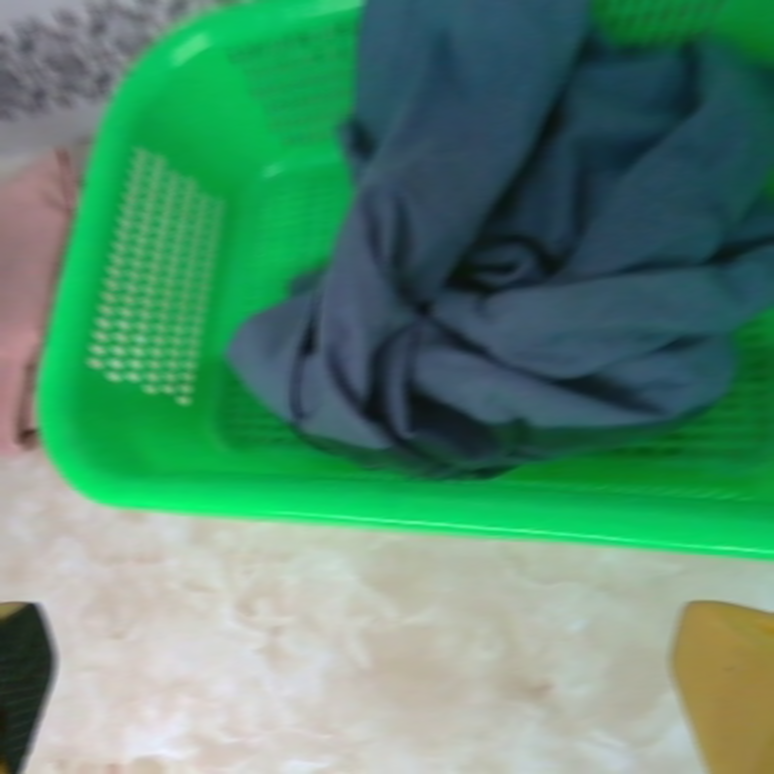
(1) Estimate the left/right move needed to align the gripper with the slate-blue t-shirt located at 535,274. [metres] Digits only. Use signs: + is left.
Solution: -0.074
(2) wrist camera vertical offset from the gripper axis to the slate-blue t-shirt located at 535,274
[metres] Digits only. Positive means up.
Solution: +0.002
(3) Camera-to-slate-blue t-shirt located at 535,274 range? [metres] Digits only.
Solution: 0.264
